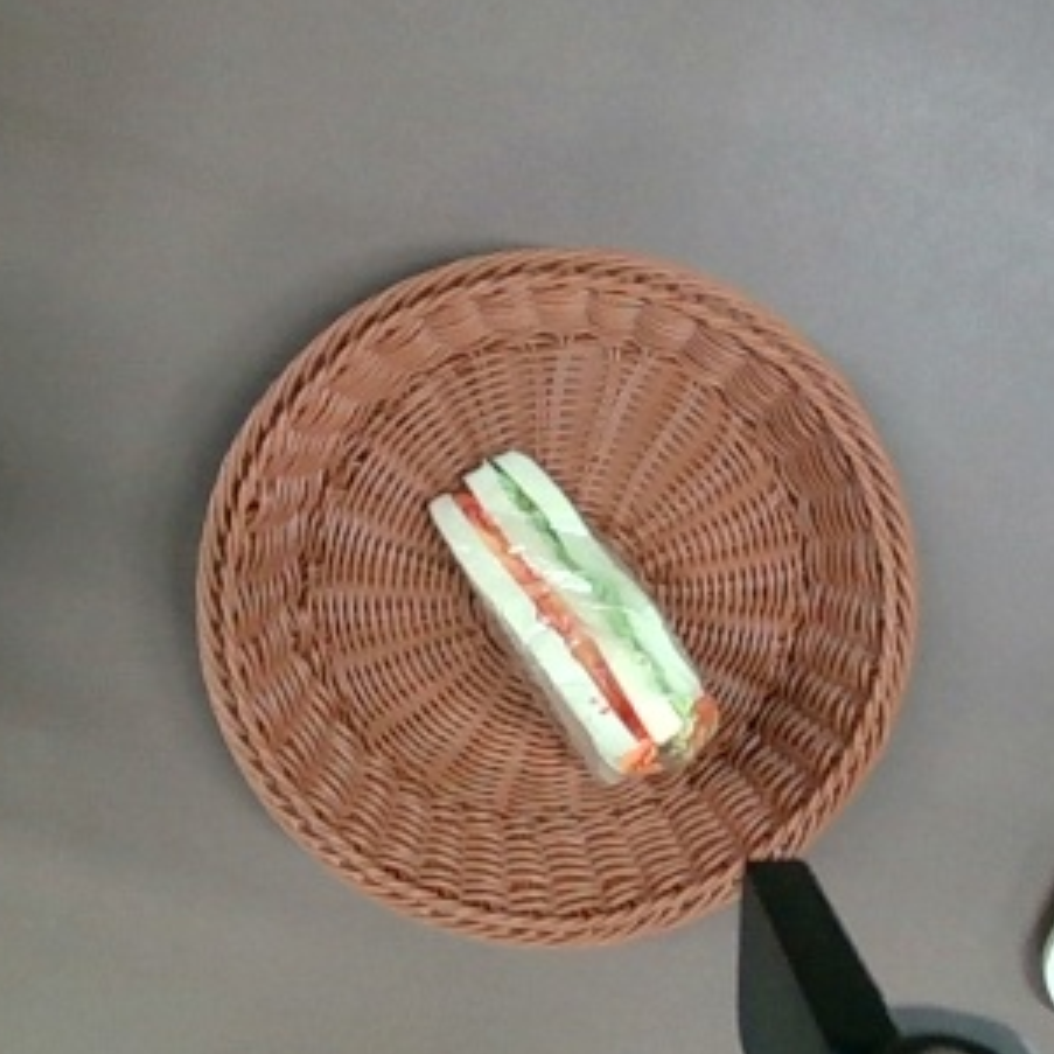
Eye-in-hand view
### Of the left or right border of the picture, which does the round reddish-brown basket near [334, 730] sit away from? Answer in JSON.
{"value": "right"}

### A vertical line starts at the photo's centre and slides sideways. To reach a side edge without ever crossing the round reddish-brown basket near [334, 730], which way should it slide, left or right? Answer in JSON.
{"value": "right"}

